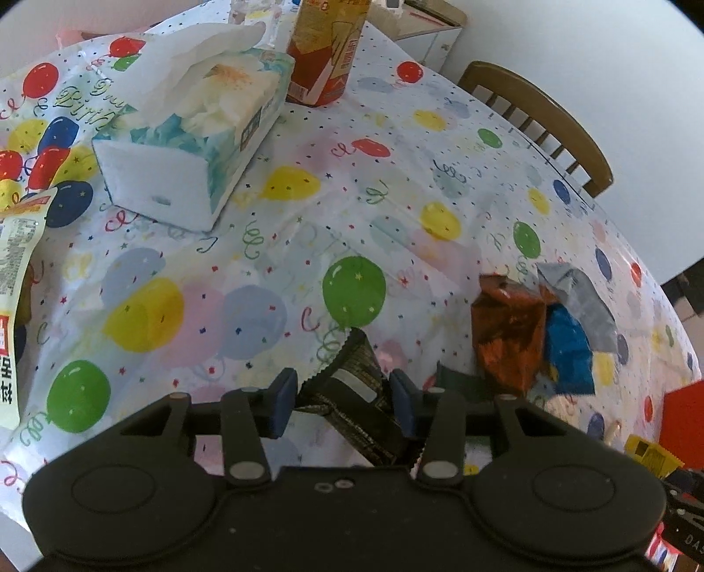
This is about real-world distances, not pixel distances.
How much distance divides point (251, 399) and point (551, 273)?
288 mm

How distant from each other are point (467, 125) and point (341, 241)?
296mm

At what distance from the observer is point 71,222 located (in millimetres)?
175

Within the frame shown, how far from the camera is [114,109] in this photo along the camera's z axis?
0.684 ft

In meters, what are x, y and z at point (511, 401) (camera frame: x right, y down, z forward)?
(0.051, 0.031, 0.089)

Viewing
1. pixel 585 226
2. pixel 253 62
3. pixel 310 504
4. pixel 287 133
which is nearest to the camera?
pixel 310 504

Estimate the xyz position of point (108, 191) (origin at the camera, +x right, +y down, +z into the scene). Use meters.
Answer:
(-0.166, -0.076, 0.175)

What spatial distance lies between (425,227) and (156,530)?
26.8 centimetres

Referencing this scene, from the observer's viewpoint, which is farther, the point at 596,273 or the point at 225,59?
the point at 596,273

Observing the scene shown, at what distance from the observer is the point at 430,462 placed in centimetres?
6.2

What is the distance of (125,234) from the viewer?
18.4 cm

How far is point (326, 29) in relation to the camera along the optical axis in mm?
221

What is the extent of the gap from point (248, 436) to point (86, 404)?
0.440ft

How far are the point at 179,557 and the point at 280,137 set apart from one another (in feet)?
0.96

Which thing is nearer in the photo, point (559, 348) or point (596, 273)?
point (559, 348)

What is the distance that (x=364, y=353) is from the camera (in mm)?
156

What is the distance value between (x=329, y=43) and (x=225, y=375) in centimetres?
29.1

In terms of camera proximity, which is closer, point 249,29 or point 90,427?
point 90,427

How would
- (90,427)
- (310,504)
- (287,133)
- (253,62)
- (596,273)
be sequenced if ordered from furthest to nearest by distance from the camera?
(596,273) > (287,133) > (253,62) > (90,427) > (310,504)

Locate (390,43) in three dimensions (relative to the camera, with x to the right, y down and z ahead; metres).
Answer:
(0.066, -0.381, 0.373)

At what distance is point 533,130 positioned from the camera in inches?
25.48

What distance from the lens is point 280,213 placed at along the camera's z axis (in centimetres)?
22.4

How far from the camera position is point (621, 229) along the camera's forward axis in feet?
3.02
